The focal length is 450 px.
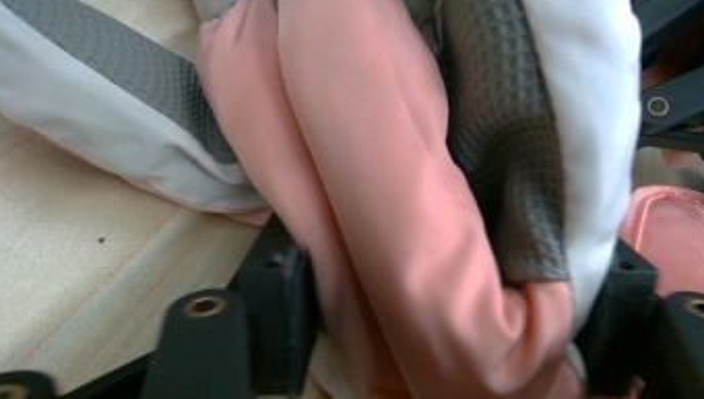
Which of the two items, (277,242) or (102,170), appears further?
(102,170)

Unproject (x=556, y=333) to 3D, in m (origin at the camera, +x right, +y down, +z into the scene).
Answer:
(0.029, 0.019, 0.062)

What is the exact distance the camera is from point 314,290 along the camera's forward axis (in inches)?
3.07

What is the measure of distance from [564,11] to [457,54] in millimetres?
15

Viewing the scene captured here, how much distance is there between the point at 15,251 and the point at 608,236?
0.100 meters

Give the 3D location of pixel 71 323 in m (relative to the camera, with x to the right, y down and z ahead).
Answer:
(-0.050, 0.022, 0.084)

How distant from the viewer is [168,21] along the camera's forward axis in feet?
0.392

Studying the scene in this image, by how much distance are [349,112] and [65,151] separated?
66 millimetres

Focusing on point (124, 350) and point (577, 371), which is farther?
point (124, 350)

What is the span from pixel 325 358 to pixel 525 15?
0.229 ft

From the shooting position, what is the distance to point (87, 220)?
0.301 ft

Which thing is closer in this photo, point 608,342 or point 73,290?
point 608,342

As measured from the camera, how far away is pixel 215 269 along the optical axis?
10.2cm

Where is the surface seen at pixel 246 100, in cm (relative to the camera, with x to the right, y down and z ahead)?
(-1.7, -1.6, 7.4)

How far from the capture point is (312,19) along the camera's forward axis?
64 millimetres

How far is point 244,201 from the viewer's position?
98 mm

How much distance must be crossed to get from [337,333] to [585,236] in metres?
0.044

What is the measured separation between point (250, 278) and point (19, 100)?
0.143ft

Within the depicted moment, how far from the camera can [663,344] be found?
5.8cm

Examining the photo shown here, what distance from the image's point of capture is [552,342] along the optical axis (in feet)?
0.204

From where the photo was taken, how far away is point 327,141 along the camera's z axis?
6.5cm
